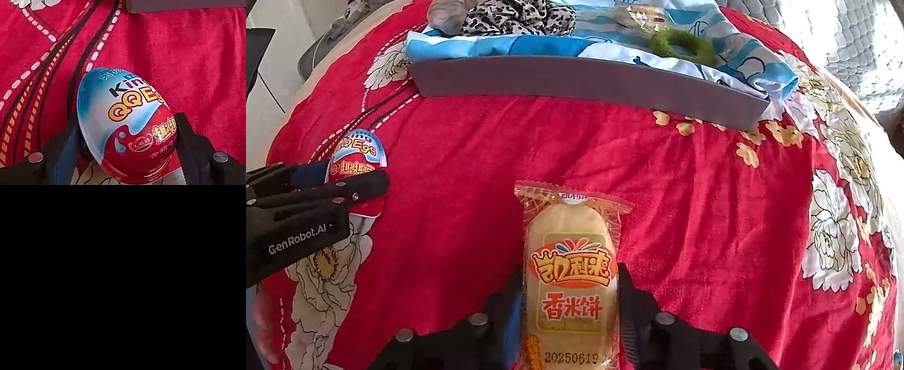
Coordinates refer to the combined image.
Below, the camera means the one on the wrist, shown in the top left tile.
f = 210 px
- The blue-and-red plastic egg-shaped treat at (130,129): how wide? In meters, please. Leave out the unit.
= 0.045
